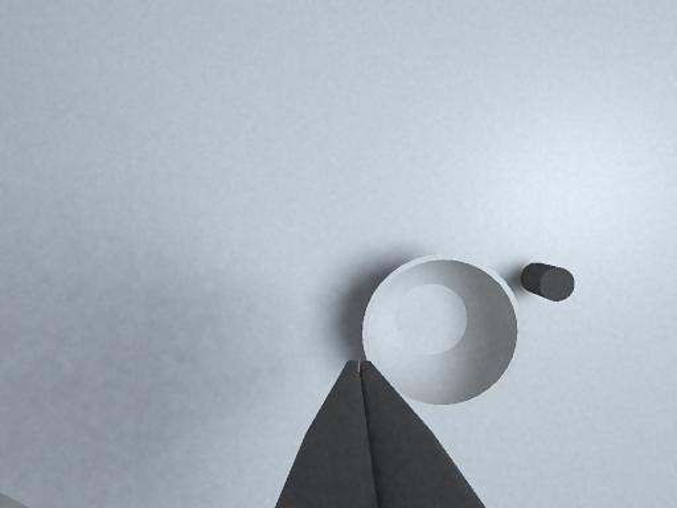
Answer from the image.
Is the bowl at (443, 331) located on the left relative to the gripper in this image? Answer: Nope.
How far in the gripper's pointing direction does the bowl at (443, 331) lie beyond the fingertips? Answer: 7.8 cm.
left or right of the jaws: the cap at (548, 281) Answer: Right.
